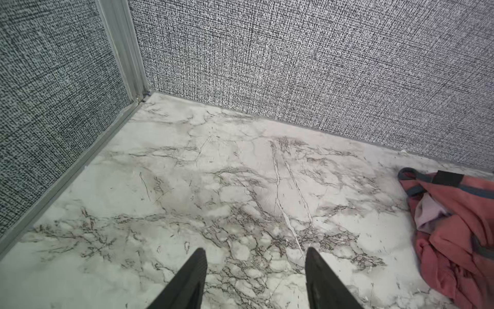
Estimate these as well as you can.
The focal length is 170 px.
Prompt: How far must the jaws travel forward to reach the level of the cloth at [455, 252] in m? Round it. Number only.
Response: 0.14

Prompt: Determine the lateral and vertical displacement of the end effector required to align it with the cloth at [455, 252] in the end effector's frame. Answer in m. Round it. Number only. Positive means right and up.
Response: +0.36, -0.19

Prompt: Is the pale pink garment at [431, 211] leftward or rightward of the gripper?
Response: right

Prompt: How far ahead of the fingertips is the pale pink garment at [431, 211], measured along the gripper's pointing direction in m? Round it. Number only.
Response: 0.20

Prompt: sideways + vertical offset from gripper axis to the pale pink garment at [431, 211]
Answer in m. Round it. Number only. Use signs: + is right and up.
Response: +0.36, -0.16

